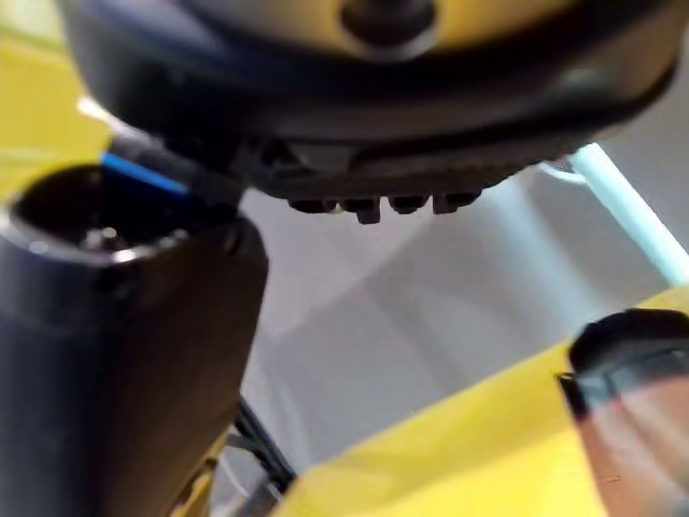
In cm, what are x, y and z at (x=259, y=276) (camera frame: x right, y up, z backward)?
(-1.9, -0.2, -6.8)

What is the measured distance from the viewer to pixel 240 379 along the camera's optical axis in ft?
0.234

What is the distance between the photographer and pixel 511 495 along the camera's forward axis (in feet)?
0.938

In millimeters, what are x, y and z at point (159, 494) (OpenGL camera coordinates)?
(-36, -42, -60)

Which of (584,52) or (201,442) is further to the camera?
(201,442)

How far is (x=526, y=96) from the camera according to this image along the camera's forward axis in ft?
0.156

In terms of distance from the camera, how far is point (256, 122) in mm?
49

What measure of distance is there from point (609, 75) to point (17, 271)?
0.268ft

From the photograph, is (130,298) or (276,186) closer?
(130,298)

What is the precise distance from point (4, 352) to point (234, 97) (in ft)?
0.141

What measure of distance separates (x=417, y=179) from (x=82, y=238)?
2.26 inches

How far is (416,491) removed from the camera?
1.204ft

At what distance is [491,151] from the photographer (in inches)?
2.26

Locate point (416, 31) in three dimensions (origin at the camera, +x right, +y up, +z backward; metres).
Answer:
(0.008, 0.030, -0.042)

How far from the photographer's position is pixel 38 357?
3.8cm

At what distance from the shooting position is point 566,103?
5.0cm

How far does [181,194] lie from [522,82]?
5.4 cm

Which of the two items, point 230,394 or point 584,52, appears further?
point 230,394

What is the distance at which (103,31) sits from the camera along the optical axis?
0.043 metres

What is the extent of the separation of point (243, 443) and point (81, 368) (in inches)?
32.46

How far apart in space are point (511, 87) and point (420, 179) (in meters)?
0.025
